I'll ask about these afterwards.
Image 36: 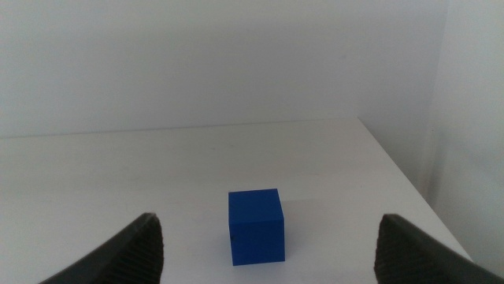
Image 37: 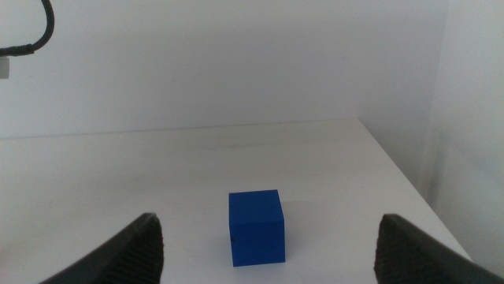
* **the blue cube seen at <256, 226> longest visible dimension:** 6.9 cm
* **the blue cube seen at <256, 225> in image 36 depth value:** 31.4 cm
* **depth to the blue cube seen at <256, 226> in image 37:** 31.4 cm
